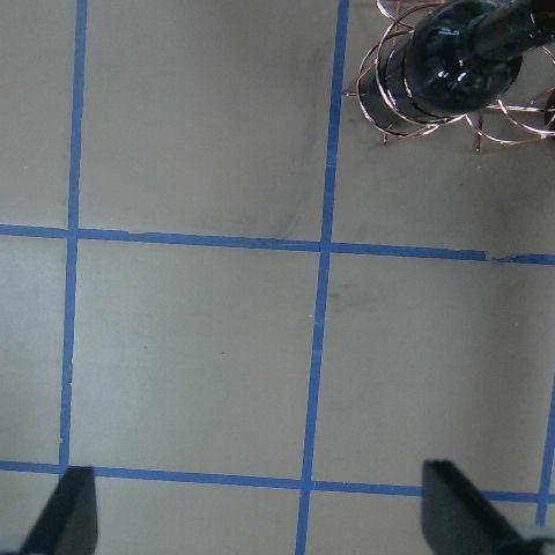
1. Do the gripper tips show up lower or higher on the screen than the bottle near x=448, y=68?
The gripper tips are lower in the photo.
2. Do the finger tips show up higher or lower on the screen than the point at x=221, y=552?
The finger tips are higher in the picture.
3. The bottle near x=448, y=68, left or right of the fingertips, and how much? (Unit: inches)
5.2in right.
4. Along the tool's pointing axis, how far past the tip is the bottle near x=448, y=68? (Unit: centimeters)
18.6cm or so.
